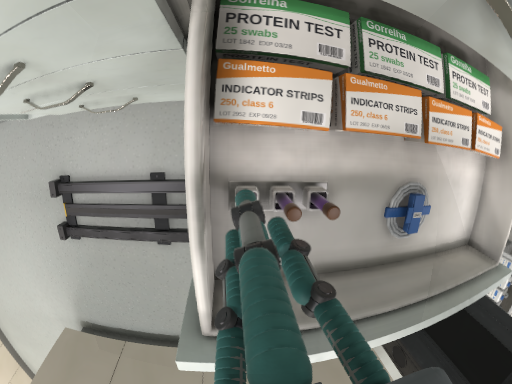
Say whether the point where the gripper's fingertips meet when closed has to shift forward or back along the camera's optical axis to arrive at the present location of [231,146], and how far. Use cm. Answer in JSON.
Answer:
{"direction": "forward", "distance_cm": 8.1}

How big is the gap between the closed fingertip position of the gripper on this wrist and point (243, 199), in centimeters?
3.0

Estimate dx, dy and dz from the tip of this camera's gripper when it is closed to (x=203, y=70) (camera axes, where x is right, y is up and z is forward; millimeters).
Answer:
(-42, 128, -4)

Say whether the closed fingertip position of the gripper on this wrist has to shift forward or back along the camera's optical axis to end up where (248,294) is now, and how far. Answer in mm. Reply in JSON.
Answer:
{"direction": "back", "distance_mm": 107}

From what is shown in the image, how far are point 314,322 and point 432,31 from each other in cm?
46.2

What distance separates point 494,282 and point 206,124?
0.515 metres

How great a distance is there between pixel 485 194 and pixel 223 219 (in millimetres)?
514

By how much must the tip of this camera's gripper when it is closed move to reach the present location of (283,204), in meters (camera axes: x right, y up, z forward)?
(0.029, 0.015, 0.056)

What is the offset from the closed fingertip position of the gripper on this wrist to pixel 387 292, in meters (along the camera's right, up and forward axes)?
(0.177, -0.107, 0.082)

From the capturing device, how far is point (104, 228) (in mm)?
824

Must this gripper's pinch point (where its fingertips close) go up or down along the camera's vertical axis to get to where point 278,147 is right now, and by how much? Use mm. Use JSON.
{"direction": "up", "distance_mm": 78}

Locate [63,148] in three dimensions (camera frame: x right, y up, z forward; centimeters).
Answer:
(-82.3, 18.6, 74.2)

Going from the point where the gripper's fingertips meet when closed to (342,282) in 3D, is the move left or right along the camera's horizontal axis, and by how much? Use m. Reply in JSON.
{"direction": "right", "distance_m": 0.120}

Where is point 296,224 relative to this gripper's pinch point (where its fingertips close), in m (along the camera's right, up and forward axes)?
(0.052, -0.013, 0.113)

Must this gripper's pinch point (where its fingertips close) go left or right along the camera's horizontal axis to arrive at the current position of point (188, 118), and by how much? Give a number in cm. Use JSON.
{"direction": "left", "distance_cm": 4.6}

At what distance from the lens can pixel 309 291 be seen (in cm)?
11.5

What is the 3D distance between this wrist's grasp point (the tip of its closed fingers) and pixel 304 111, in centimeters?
11.7

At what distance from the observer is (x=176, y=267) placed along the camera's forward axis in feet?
3.051

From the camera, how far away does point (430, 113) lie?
0.218 metres

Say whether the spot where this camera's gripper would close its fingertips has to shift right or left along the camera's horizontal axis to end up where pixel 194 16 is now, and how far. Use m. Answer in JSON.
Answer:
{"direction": "left", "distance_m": 0.044}
